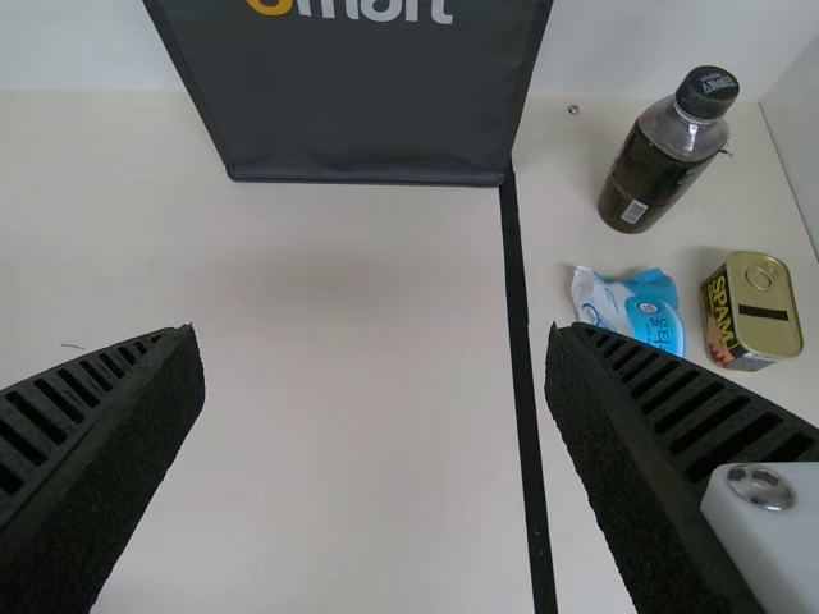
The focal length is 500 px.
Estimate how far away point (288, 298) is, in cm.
47.8
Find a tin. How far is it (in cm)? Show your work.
Location: (749, 303)
Edges: (737, 253), (759, 368)
Apparent span = √((759 − 737)² + (368 − 253)²) = 117 px
Physical span ≈ 10.5 cm
Depth = focal length × physical span / apparent span = 500 × 10.5 / 117 = 44.9 cm
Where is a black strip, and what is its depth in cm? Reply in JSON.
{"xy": [541, 569], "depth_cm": 38.5}
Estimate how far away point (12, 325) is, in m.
0.462
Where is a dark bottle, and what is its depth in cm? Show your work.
Location: (681, 133)
Edges: (605, 219), (731, 75)
Apparent span = √((731 − 605)² + (219 − 75)²) = 191 px
Physical span ≈ 16.4 cm
Depth = focal length × physical span / apparent span = 500 × 16.4 / 191 = 42.9 cm
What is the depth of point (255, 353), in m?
0.455
